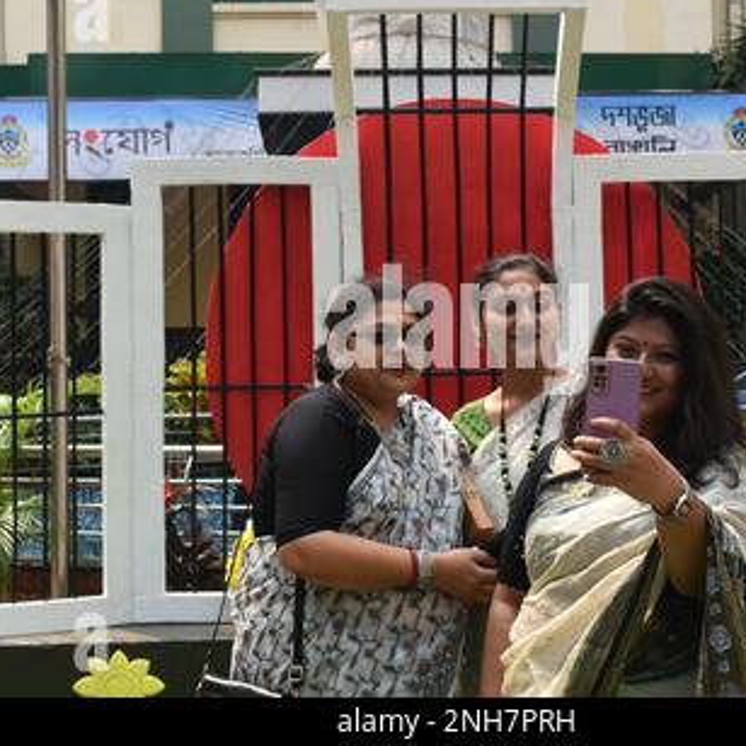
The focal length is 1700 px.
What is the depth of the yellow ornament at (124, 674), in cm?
455.9
